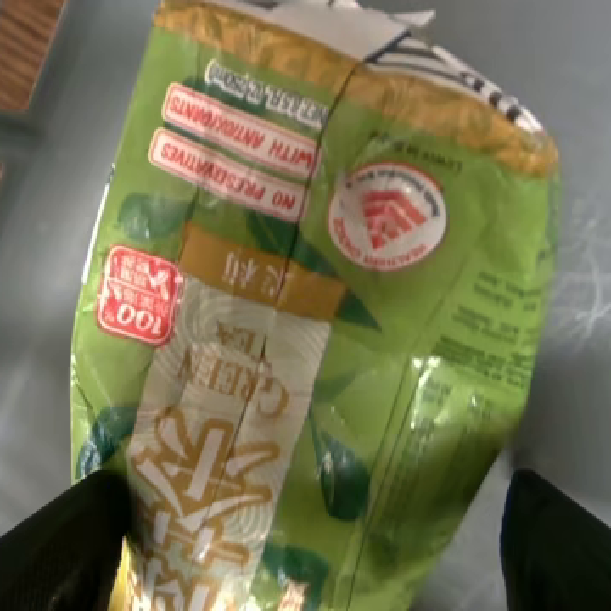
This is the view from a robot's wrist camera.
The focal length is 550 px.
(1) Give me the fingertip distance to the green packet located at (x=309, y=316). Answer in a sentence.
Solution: Measured from the fingertips, the green packet located at (x=309, y=316) is 3.7 centimetres away.
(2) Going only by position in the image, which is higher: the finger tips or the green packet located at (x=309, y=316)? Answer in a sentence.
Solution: In the image, the green packet located at (x=309, y=316) appears higher than the finger tips.
